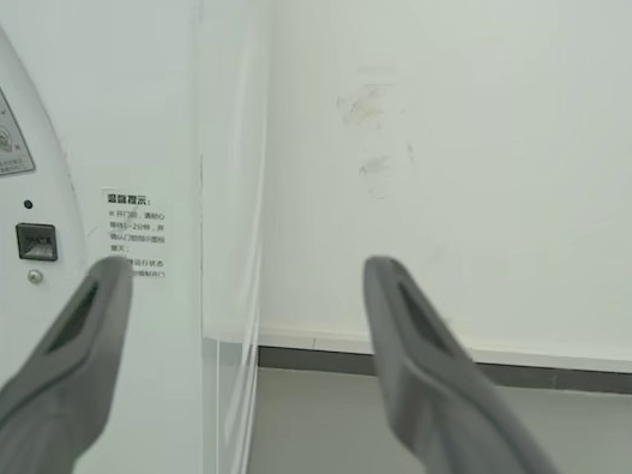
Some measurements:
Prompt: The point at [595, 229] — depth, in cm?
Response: 96.4 cm

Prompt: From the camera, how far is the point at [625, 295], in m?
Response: 1.003 m

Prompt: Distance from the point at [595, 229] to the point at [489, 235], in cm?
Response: 15.5 cm

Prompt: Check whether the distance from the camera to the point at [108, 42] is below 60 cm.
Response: yes

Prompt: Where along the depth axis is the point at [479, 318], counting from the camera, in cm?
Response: 102.7 cm

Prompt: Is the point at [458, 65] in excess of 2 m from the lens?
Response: no

